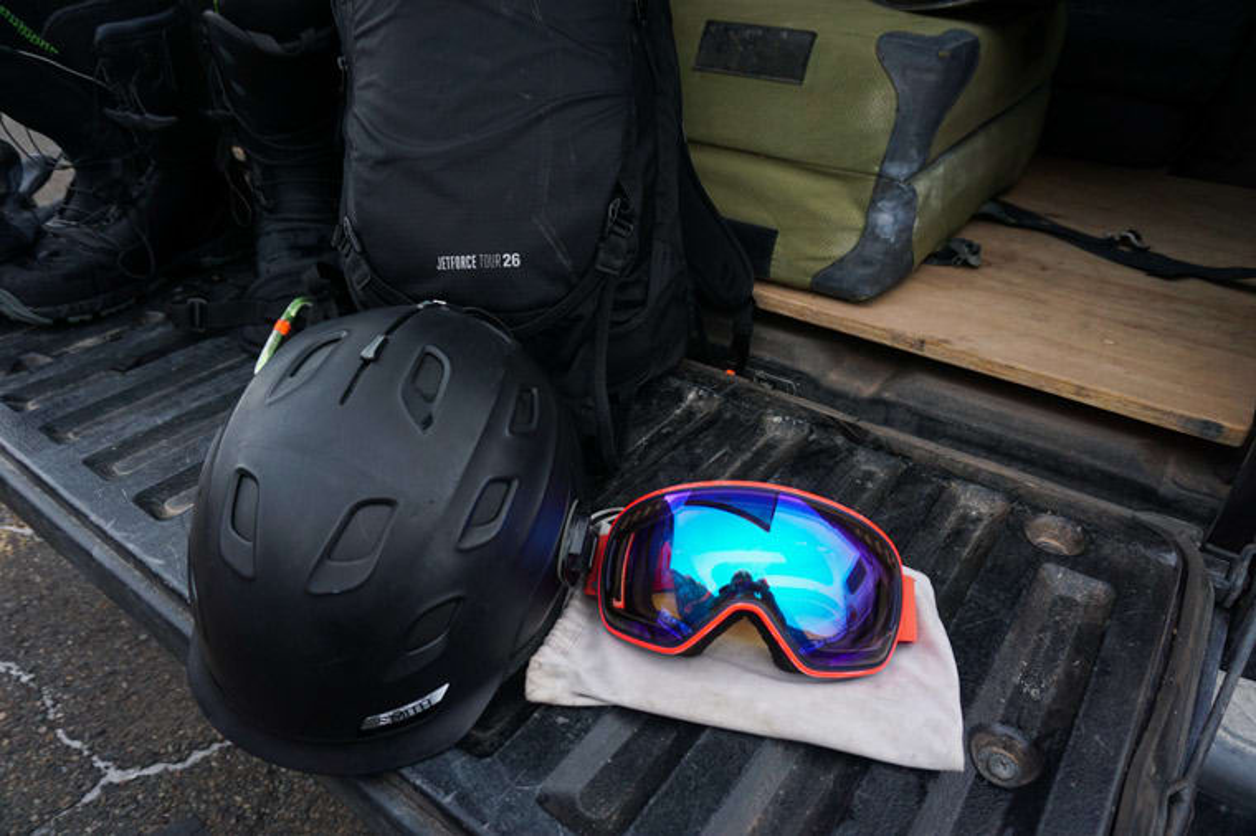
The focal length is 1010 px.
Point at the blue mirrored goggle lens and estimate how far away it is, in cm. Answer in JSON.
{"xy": [757, 569], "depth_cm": 57.7}
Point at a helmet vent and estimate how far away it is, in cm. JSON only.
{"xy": [240, 524], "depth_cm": 51.5}
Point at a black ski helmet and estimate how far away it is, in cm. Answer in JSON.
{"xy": [377, 539], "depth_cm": 50.5}
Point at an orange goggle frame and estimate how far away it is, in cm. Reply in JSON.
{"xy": [754, 593], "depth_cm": 55.8}
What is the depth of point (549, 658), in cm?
57.7
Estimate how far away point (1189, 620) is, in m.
0.600
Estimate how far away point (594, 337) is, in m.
0.713
